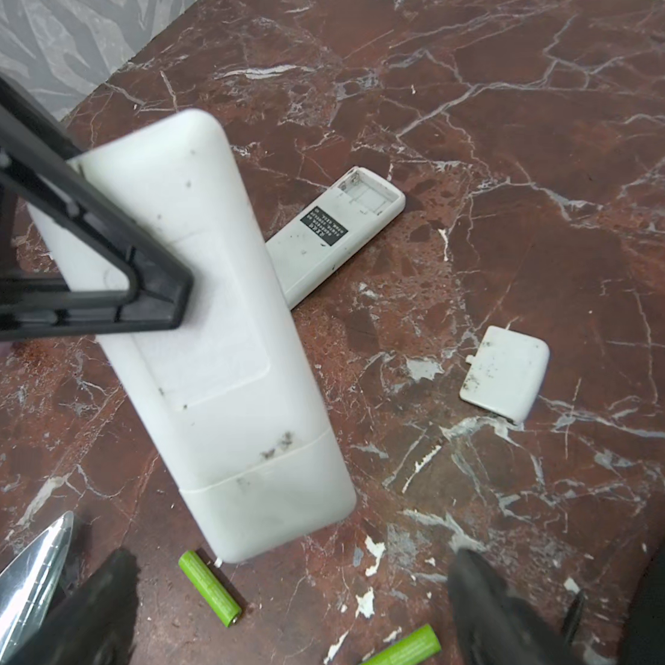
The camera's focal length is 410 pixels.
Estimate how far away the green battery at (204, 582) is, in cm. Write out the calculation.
Physical span ≈ 4.3 cm
Edges: (182, 555), (235, 620)
Span in pixels = √((235 - 182)² + (620 - 555)²) = 84 px
Depth = focal length × physical span / span in pixels = 410 × 4.3 / 84 = 21.0 cm
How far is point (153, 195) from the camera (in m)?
0.103
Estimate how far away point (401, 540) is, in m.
0.212
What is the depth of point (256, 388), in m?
0.121
